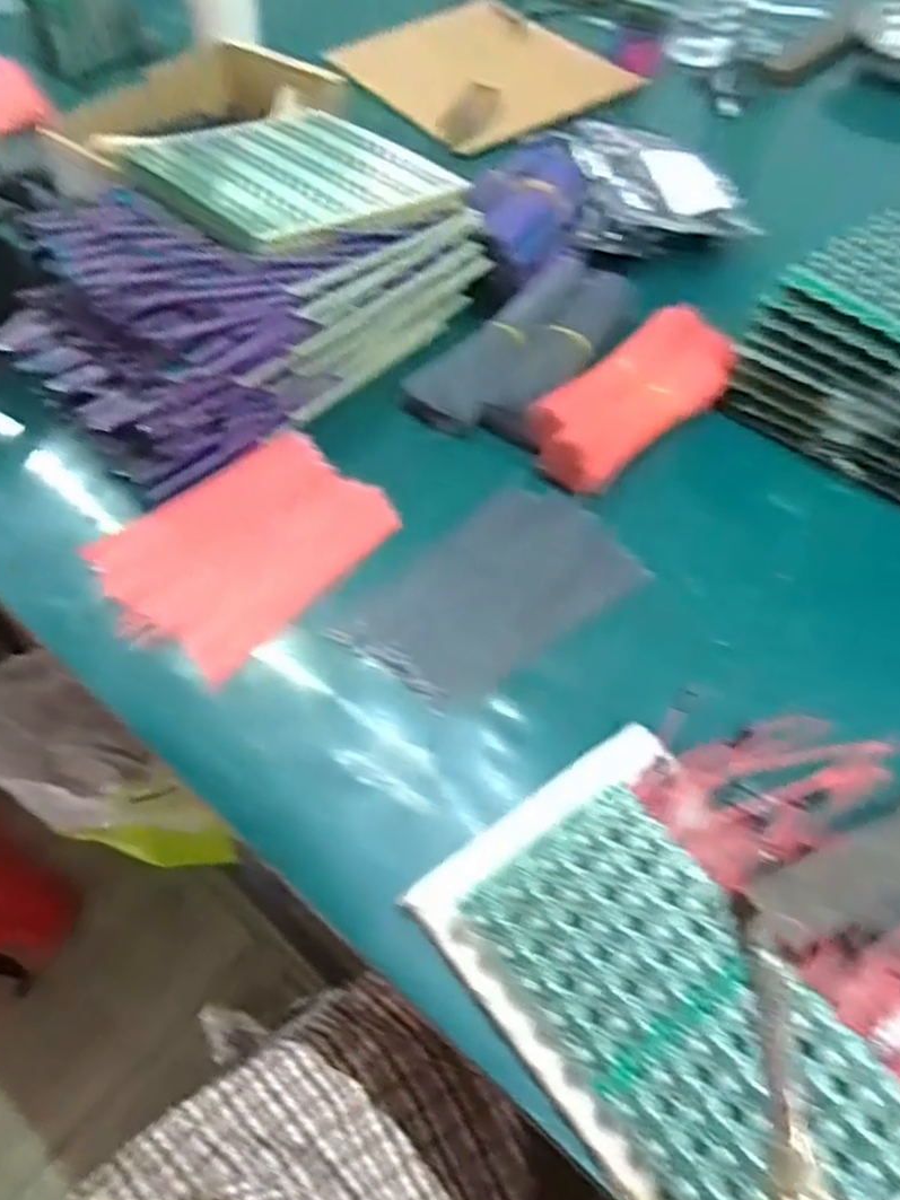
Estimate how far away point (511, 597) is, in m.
0.526
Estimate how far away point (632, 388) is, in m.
0.578
